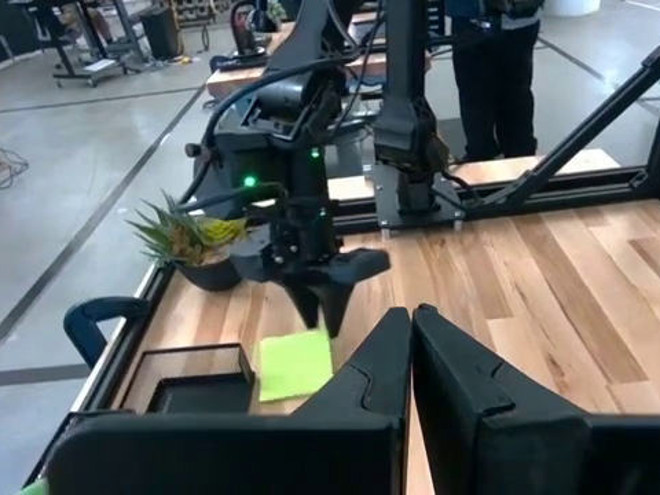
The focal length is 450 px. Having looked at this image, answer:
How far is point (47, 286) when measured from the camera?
87.84 inches

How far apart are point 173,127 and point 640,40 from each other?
13.760ft

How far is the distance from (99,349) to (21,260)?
7.584 ft

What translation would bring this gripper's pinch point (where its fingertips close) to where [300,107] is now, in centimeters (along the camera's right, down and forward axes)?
(-4.6, -14.0, 28.1)

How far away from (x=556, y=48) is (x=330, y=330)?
14.364ft

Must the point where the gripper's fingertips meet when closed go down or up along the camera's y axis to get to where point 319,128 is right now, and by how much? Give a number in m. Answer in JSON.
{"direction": "up", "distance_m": 0.124}

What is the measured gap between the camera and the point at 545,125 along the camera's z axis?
265.8 cm

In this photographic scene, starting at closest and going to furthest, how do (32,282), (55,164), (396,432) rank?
(396,432) → (32,282) → (55,164)

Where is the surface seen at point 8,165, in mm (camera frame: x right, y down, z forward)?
(-2421, -620, 3623)

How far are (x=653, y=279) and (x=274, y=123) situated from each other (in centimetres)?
46.8

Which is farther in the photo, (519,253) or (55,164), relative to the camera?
(55,164)

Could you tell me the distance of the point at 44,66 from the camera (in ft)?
19.041

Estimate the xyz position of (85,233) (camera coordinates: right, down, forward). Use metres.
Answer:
(-1.342, -0.079, 2.605)

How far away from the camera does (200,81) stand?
15.902 ft

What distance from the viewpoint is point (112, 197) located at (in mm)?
2934

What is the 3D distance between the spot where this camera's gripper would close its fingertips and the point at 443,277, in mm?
471

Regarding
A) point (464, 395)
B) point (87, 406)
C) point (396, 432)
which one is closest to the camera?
point (396, 432)

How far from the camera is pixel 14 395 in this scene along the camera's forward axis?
5.566 feet

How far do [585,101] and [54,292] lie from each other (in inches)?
130.18

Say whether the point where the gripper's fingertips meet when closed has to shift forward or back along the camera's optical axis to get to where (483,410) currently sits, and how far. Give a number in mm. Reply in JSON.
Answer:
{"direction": "back", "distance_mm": 50}

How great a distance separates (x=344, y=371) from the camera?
0.071m

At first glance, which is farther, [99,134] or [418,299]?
[99,134]

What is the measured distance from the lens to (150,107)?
4336 millimetres

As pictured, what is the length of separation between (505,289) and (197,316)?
1.265ft

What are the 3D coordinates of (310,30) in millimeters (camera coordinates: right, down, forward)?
(-17, -199, 413)

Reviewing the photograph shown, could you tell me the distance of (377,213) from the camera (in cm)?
66.3

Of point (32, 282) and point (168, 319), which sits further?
point (32, 282)
